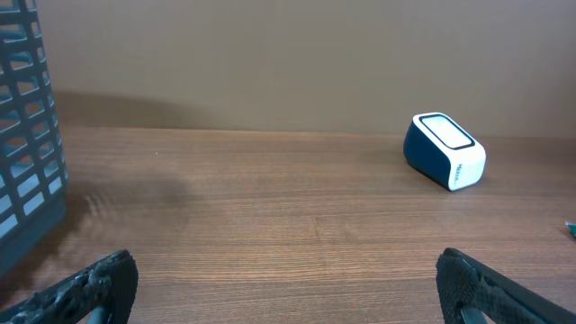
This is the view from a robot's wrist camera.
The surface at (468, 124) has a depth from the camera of 67 centimetres.
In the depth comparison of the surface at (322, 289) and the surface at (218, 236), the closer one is the surface at (322, 289).
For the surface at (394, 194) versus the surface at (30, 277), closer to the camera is the surface at (30, 277).
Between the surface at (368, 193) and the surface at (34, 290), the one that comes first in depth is the surface at (34, 290).
